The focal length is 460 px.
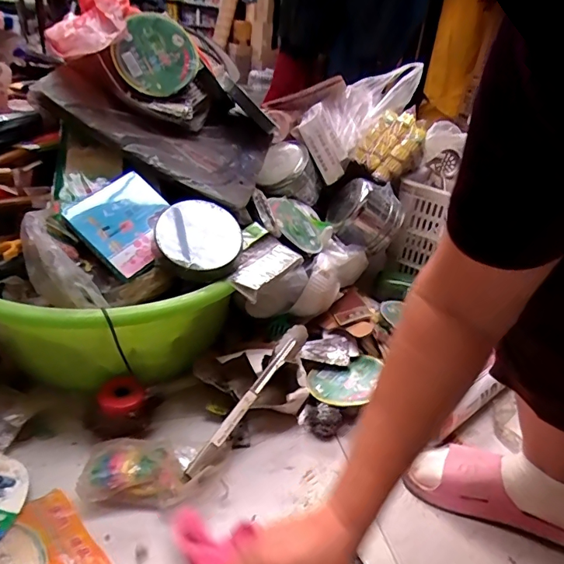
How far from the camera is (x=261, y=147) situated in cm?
87.0

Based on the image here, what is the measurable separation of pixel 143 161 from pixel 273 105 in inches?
16.37

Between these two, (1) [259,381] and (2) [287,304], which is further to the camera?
(2) [287,304]

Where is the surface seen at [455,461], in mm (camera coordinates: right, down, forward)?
(232, 240, 614)

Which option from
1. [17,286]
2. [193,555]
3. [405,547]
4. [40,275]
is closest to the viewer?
[193,555]

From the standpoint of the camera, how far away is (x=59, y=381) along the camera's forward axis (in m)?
0.688

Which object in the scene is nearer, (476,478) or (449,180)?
(476,478)

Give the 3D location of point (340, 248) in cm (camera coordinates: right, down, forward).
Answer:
(11.6, -6.5, 90.8)

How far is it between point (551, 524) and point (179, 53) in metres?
0.870

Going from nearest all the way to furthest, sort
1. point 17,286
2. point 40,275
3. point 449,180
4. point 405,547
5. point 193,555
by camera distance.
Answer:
point 193,555, point 405,547, point 40,275, point 17,286, point 449,180

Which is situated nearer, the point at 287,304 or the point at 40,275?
the point at 40,275

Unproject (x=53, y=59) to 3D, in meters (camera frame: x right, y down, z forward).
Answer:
(-0.372, -0.363, 0.747)

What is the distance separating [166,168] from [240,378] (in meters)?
0.358

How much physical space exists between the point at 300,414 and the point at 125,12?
70.4cm

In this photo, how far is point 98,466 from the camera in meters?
0.566

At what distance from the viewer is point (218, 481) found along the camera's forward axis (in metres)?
0.584

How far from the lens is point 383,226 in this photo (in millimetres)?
949

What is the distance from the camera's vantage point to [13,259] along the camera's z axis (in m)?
0.612

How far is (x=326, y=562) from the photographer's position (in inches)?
14.69

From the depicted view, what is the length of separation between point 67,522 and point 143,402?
0.534ft

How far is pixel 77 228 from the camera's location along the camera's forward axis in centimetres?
65.5

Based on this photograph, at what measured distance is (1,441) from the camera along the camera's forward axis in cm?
61.0

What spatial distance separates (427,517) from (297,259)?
1.363 ft
